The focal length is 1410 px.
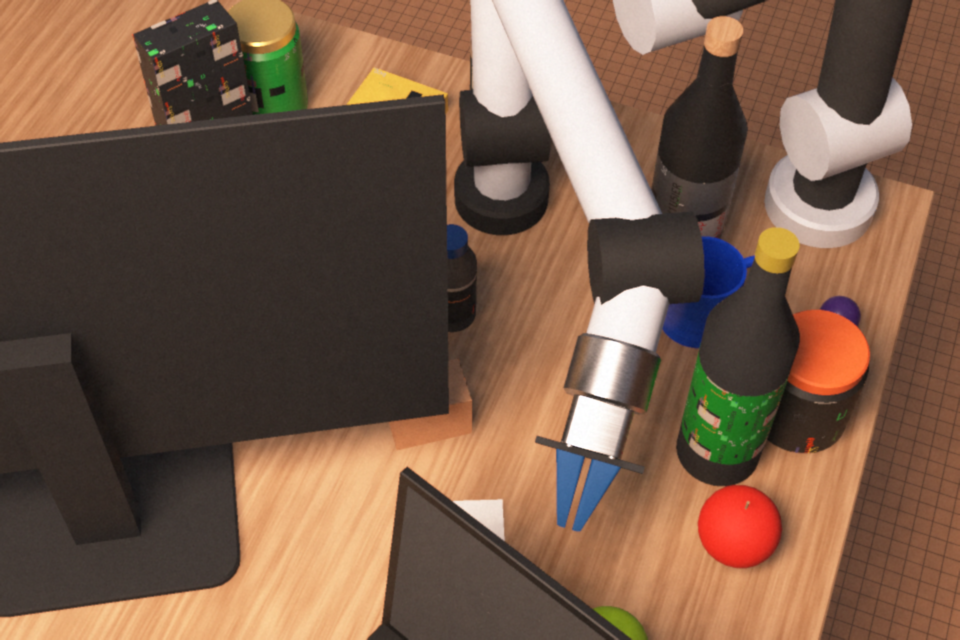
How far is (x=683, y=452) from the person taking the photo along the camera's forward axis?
1.26 m

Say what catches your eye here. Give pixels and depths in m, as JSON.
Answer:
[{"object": "jar", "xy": [271, 55], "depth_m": 1.415}, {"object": "bottle", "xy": [704, 136], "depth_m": 1.231}]

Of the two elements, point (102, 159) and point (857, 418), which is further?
point (857, 418)

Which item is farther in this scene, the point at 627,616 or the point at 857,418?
the point at 857,418

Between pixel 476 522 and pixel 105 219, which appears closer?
pixel 105 219

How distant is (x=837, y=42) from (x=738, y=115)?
11.6 cm

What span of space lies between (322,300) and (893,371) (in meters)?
1.33

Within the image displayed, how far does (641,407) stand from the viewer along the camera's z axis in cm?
109.5

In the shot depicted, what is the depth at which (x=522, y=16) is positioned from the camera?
1.20 m

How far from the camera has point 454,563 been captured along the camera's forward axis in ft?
3.38

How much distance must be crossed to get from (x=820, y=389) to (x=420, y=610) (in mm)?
385

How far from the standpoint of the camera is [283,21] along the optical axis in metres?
1.42

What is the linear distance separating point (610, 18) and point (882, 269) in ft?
4.21

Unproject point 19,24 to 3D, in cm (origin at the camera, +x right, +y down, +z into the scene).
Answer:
(-52.1, -33.4, 159.3)

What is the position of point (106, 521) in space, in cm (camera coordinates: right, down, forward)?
(-31.4, 16.9, 118.4)

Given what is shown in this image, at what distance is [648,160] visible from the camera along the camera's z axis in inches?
58.48

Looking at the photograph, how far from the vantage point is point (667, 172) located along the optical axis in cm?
128.1

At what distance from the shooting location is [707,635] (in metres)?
1.18
